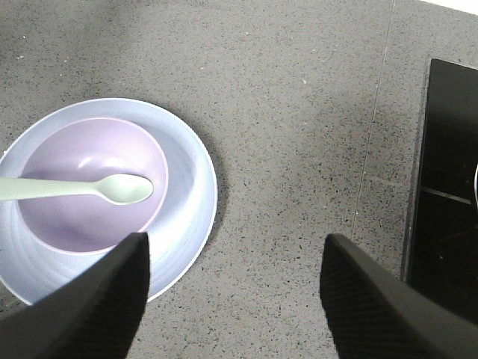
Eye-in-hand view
(1) Are both of these false from the camera's view: 'the spoon at pixel (116, 188) is right of the gripper' and 'the gripper is left of the spoon at pixel (116, 188)'?
Solution: Yes
(2) If someone wants the gripper to touch the spoon at pixel (116, 188), which way, left or right, should they move it in the camera's view?
Solution: Left
